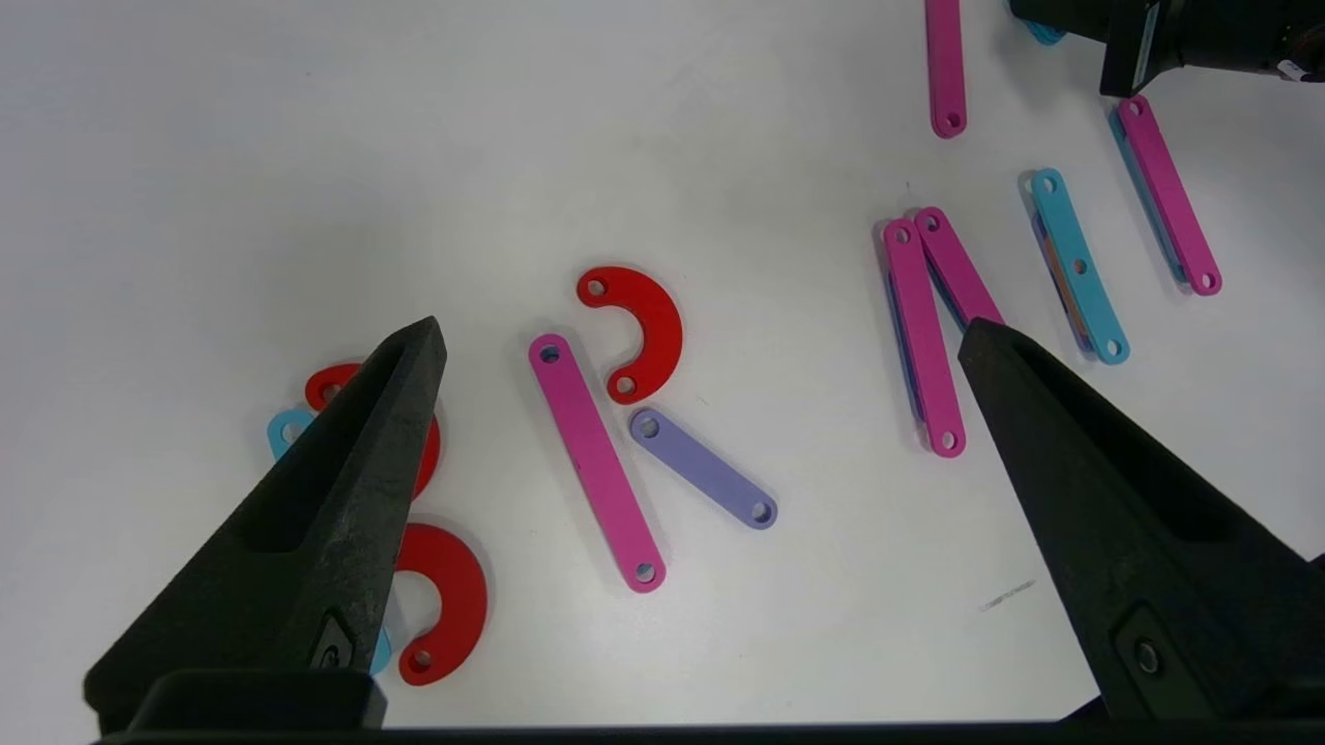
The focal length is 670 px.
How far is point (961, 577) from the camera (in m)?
0.357
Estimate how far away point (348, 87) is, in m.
0.322
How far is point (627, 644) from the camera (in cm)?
31.9
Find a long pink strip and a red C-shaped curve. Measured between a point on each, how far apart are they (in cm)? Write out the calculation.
Long pink strip: at (936, 391), depth ≈ 35.1 cm
Red C-shaped curve: at (614, 286), depth ≈ 33.2 cm
Offset in the image plane ≈ 17.7 cm
Depth offset = 35.1 - 33.2 = 1.9 cm
Distance = √(offset in the image plane² + depth offset²) = √(17.7² + 1.9²) = 17.8 cm
